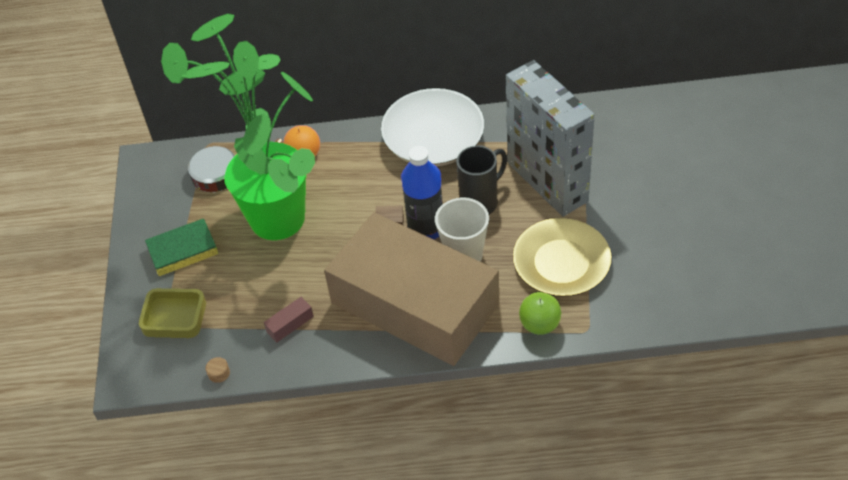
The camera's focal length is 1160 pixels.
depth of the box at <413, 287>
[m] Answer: about 1.8 m
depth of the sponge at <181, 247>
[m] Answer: about 1.9 m
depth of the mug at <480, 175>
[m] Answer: about 1.9 m
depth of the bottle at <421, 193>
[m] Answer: about 1.8 m
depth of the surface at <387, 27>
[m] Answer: about 2.3 m
